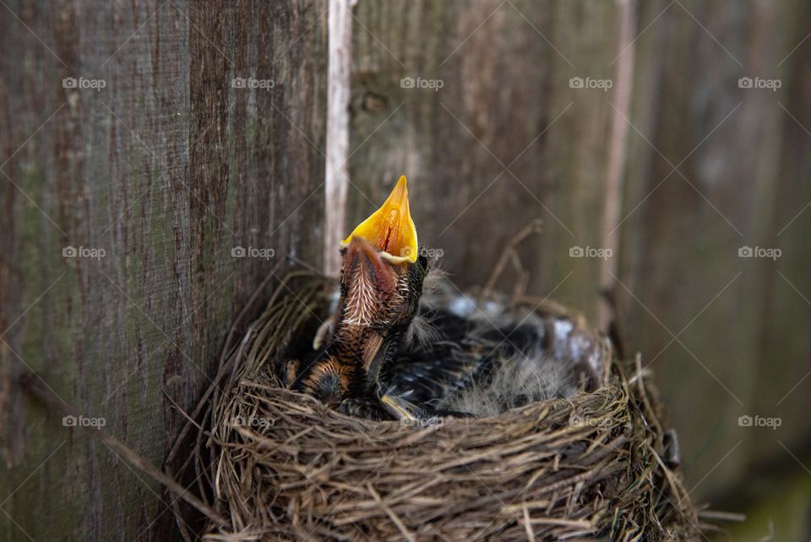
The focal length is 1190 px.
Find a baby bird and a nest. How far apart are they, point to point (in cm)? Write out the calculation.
Baby bird: pixel (367, 309), depth ≈ 36.3 cm
Nest: pixel (436, 462), depth ≈ 31.6 cm
Gap in the image plane ≈ 4.4 cm
Depth gap = 36.3 - 31.6 = 4.7 cm
Straight-line distance = √(gap in the image plane² + depth gap²) = √(4.4² + 4.7²) = 6.4 cm
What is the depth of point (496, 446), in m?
0.32
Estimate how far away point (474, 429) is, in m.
0.33
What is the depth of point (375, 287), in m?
0.36
